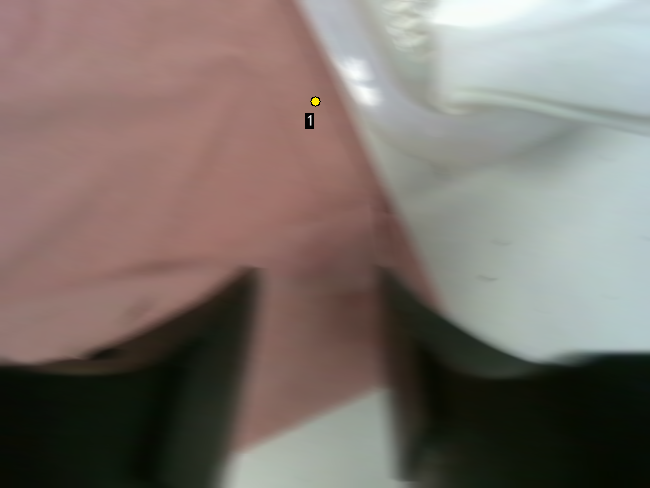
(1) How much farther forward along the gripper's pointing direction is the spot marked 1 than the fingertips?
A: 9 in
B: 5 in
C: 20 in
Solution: B
